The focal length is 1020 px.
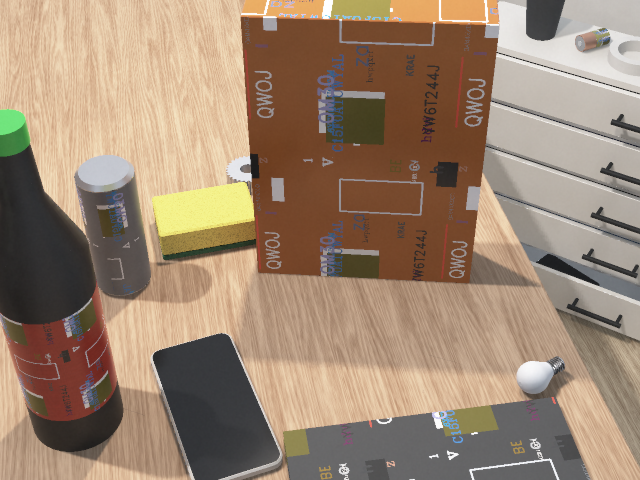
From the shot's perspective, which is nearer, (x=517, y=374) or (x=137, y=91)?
(x=517, y=374)

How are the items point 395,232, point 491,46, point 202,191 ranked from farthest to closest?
point 202,191, point 395,232, point 491,46

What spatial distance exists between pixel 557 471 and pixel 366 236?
0.916ft

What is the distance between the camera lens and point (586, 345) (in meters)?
2.205

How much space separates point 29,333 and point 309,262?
1.033 ft

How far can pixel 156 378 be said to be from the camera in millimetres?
890

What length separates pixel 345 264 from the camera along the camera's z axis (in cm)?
98.0

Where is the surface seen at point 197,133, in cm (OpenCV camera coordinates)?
(-14.2, -12.3, 117.7)

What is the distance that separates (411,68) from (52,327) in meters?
0.349

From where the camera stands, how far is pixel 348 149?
0.890 meters

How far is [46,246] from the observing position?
27.99 inches

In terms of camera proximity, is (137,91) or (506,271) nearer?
(506,271)

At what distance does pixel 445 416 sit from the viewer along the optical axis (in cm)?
84.6

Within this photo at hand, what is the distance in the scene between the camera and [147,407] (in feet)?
2.861

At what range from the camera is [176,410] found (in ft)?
2.817

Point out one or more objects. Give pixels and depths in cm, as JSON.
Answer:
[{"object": "bottle", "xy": [52, 306], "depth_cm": 73.1}, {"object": "bulb", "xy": [538, 374], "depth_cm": 86.1}]

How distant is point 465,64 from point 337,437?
320mm

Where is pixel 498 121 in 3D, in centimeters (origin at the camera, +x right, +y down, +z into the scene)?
(37.0, -24.6, 211.0)
